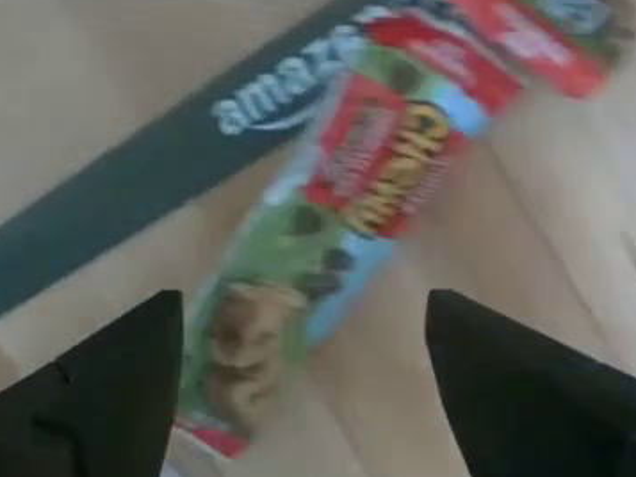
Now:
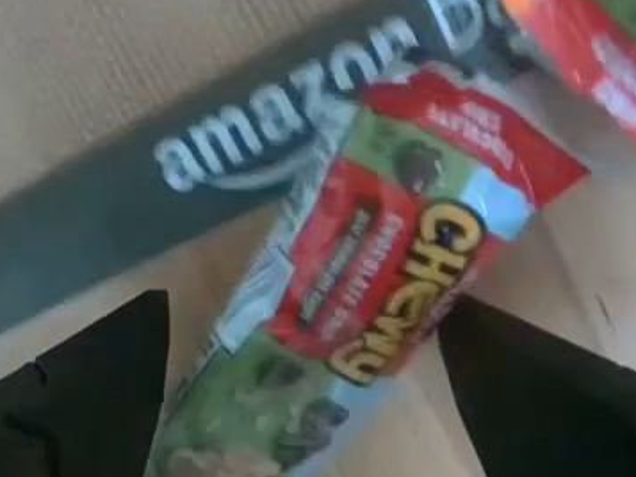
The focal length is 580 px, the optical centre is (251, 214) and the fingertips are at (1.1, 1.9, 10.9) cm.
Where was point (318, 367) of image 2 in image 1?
[334, 221]
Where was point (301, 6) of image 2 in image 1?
[308, 2]
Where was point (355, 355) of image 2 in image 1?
[362, 213]
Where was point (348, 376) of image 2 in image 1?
[356, 229]
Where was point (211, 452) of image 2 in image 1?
[256, 286]
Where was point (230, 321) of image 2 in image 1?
[273, 193]
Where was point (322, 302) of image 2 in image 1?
[340, 169]
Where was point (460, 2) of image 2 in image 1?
out of view
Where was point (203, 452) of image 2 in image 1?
[251, 286]
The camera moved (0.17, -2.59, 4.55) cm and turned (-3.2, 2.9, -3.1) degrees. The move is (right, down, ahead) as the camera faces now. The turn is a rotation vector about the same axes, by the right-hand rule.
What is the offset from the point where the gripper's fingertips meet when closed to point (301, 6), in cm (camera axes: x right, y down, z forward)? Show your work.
Same point in image 1: (308, 2)
Lens distortion: small
Without the rotation = (308, 2) rotated by (3.2, -2.9, 3.1) degrees = (292, -32)
Parallax in y = -32 - 6 = -38 px
Pixels from centre = -32 - 214 = -246 px
Depth = (focal length * move down - pixels from centre * move ahead) / parallax = (580 * (-2.59) - (-246) * 4.55) / (-38) = (-1502.2 - (-1119.3)) / (-38) = -382.9 / (-38) = 10.1 cm
Right of the camera = (x - centre x) * depth / focal length = (301 - 251) * 10.1 / 580 = 0.9 cm
Down from the camera = (y - centre y) * depth / focal length = (6 - 214) * 10.1 / 580 = -3.6 cm
From the fingertips = (right, down, depth) - fingertips = (0.9, -3.6, 10.1) - (1.1, 1.9, 10.9) = (-0.2, -5.5, -0.8) cm
Between the fingers? no
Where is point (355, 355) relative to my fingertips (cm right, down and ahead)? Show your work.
Same point in image 1: (362, 213)
Lens distortion: small
Without the rotation = (362, 213) rotated by (3.2, -2.9, 3.1) degrees = (333, 186)
Parallax in y = 186 - 355 = -169 px
Pixels from centre = 186 - 214 = -28 px
Depth = (focal length * move down - pixels from centre * move ahead) / parallax = (580 * (-2.59) - (-28) * 4.55) / (-169) = (-1502.2 - (-127.4)) / (-169) = -1374.8 / (-169) = 8.1 cm
Right of the camera = (x - centre x) * depth / focal length = (355 - 251) * 8.1 / 580 = 1.5 cm
Down from the camera = (y - centre y) * depth / focal length = (355 - 214) * 8.1 / 580 = 2.0 cm
From the fingertips = (right, down, depth) - fingertips = (1.5, 2.0, 8.1) - (1.1, 1.9, 10.9) = (0.4, 0.1, -2.8) cm
Between the fingers? maybe
